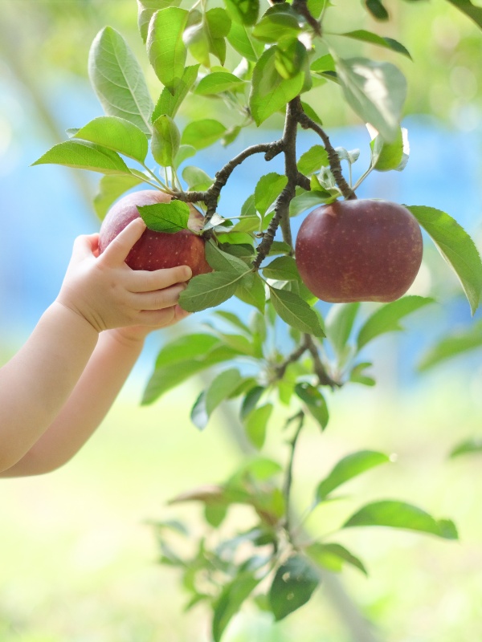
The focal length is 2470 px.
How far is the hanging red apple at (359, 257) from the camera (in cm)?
157.9
